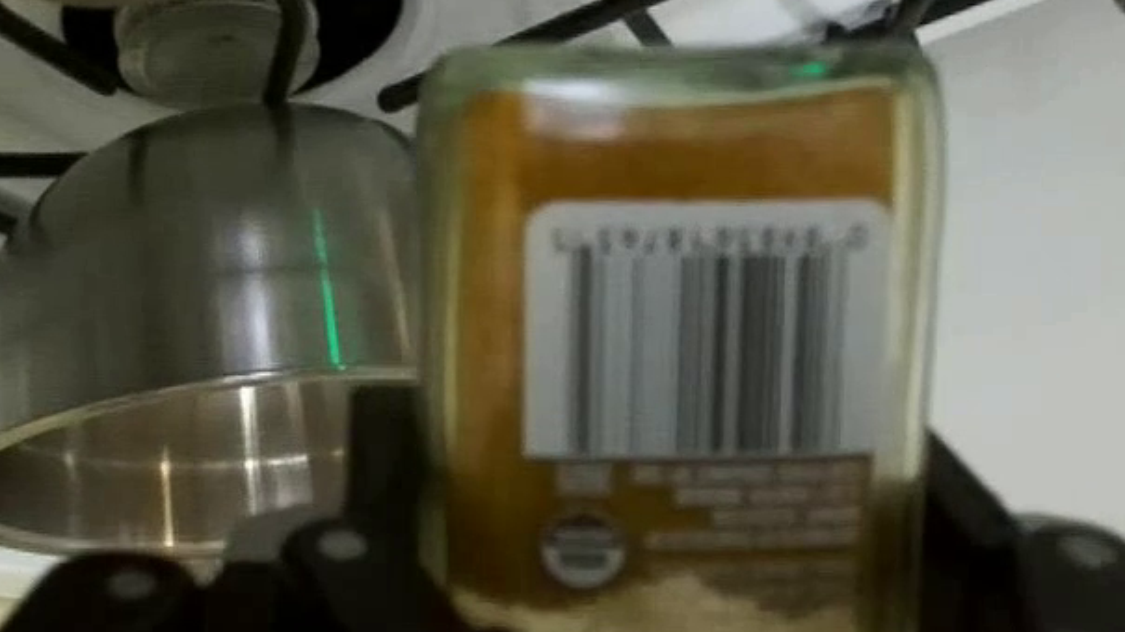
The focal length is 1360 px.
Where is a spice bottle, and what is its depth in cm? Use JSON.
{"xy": [675, 192], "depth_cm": 13.1}
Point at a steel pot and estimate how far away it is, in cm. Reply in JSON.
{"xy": [196, 307], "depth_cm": 28.7}
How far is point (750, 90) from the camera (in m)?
0.130
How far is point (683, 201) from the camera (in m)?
0.131
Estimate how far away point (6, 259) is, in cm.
32.2
